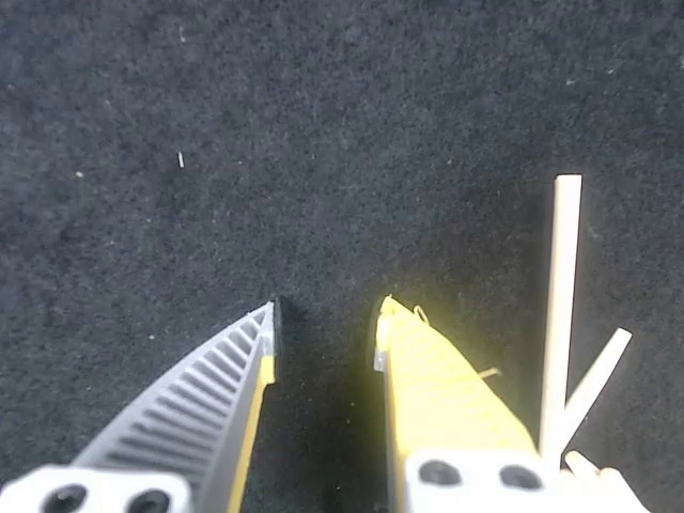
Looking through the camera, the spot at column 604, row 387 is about 15.0 cm away.
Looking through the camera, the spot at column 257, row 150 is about 13.4 cm away.
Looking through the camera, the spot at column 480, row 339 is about 14.4 cm away.
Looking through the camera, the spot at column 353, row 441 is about 14.6 cm away.
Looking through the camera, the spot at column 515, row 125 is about 13.7 cm away.
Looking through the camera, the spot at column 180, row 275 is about 13.6 cm away.
